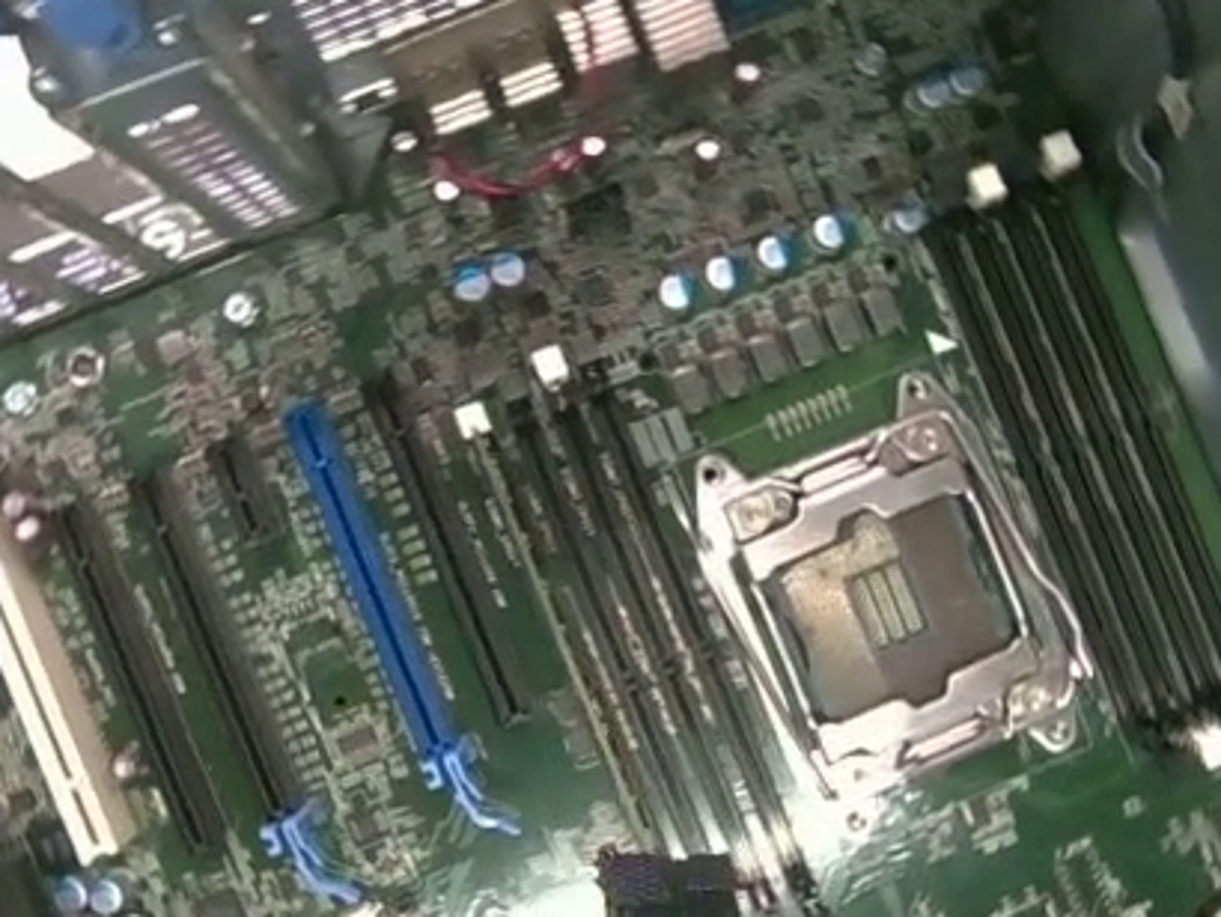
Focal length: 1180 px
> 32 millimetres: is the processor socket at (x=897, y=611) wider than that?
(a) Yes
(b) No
a
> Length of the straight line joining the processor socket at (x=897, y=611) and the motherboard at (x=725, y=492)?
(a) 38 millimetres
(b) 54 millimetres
b
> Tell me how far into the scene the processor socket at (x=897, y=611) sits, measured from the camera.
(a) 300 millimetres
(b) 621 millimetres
a
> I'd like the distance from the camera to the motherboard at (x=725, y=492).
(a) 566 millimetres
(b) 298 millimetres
b
